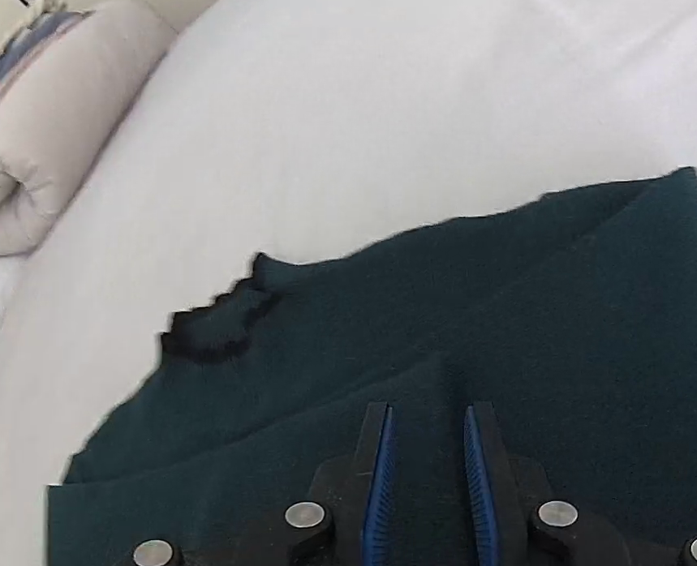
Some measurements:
distance from the spot at pixel (282, 64) to the spot at pixel (397, 145) (mm)? Number only.
Answer: 267
depth from camera for the spot at pixel (496, 366)
(Unit: mm) Number only.
Answer: 159
Let me check the distance from the spot at pixel (79, 560) to the spot at pixel (341, 546). (Unit: mm) Number only.
Answer: 329
How far is the spot at pixel (496, 366) from the spot at pixel (614, 409) (mm)? Number only.
Answer: 44
Estimate the camera's range to the spot at pixel (341, 546). (Unit: mm) Number only.
Answer: 73
At what distance from the camera does the spot at pixel (79, 560) appear (mm)? Number only.
Answer: 286
i need the depth for the spot at pixel (397, 145)
(Unit: mm) Number only.
Answer: 271
